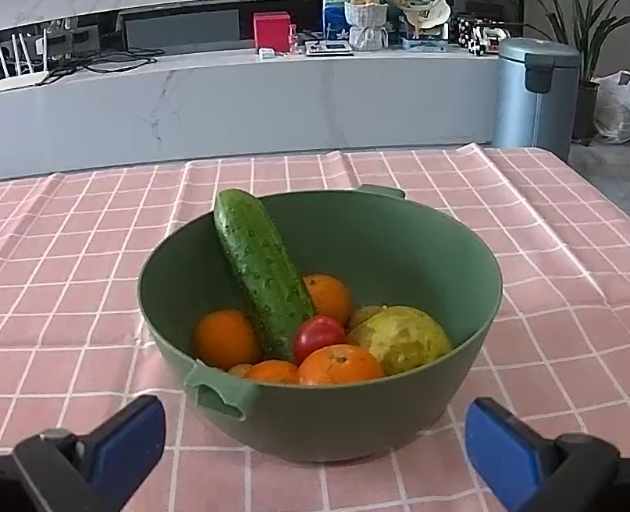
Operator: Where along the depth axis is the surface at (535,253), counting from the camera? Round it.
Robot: about 48 centimeters
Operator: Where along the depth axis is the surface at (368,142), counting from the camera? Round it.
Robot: about 189 centimeters
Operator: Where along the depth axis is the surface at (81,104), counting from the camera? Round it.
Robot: about 173 centimeters
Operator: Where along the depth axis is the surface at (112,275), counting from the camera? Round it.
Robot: about 47 centimeters
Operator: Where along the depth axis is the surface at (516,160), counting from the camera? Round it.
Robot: about 68 centimeters
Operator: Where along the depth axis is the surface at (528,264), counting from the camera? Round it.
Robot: about 46 centimeters
